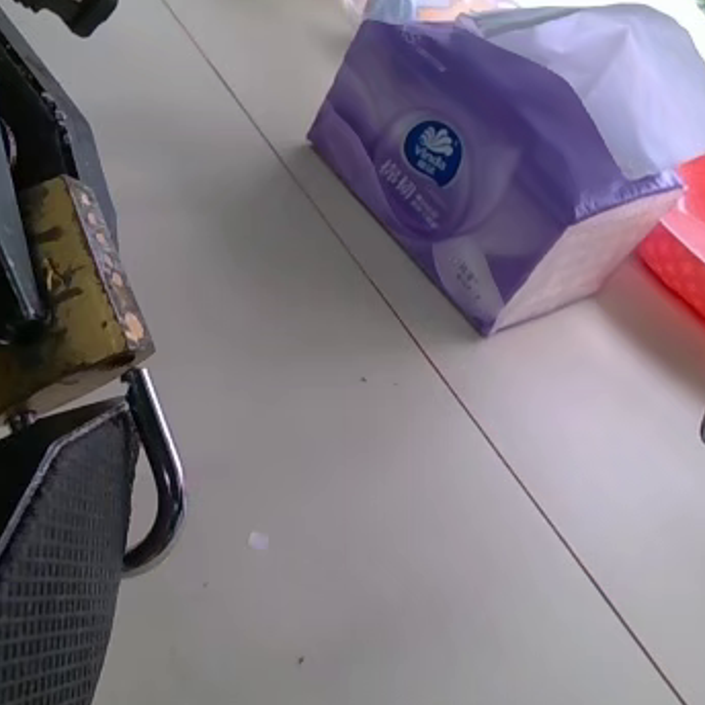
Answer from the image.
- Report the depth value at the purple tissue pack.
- around 31.9 cm
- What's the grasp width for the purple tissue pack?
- around 9.1 cm
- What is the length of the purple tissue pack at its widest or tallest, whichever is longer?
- around 15.6 cm
